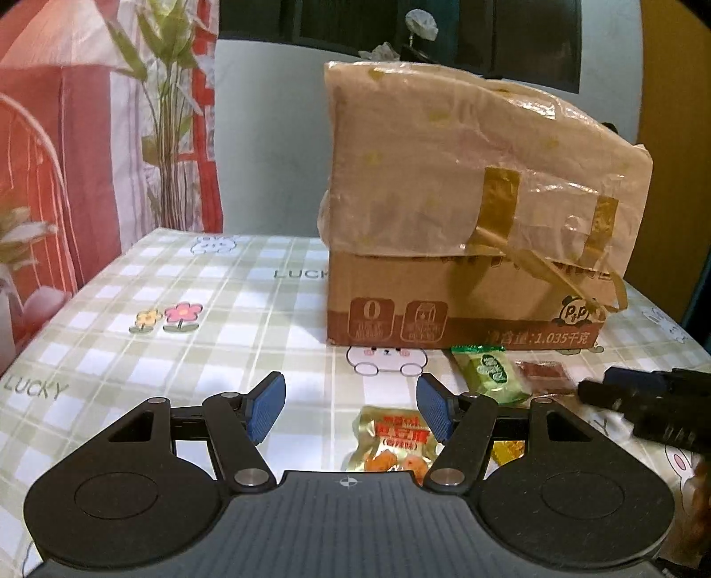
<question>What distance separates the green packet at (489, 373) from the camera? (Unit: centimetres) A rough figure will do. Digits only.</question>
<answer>24</answer>
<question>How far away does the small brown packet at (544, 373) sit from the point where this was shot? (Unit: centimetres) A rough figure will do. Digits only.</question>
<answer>26</answer>
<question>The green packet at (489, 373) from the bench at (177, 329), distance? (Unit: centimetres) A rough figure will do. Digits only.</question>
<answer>28</answer>
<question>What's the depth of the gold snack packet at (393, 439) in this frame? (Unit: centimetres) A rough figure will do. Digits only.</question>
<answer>19</answer>
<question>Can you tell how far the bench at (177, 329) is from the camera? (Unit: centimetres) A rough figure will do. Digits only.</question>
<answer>29</answer>
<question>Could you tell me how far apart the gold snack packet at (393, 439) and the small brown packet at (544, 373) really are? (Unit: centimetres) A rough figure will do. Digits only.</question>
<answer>16</answer>
